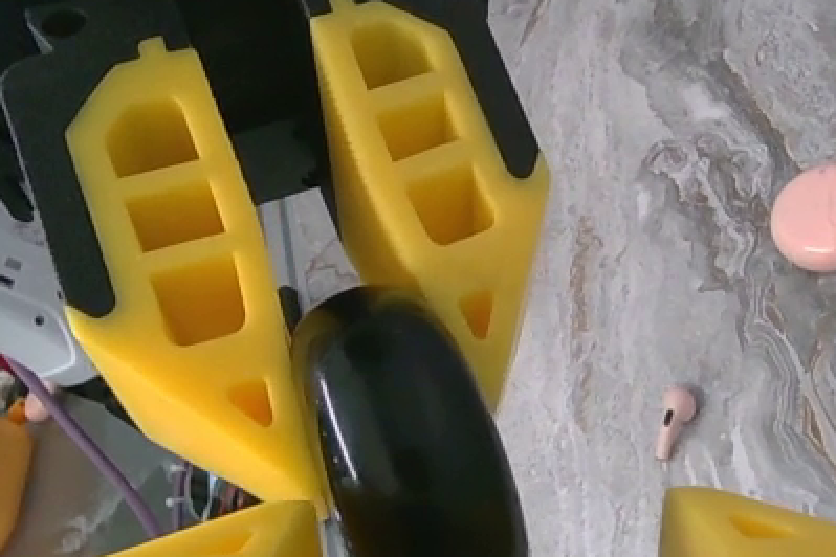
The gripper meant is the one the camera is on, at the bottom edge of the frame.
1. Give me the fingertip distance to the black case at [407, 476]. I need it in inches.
0.6
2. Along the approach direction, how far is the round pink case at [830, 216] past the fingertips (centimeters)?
24.4
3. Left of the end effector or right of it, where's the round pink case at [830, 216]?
right
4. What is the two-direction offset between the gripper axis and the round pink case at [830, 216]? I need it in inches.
right 5.8, down 2.9
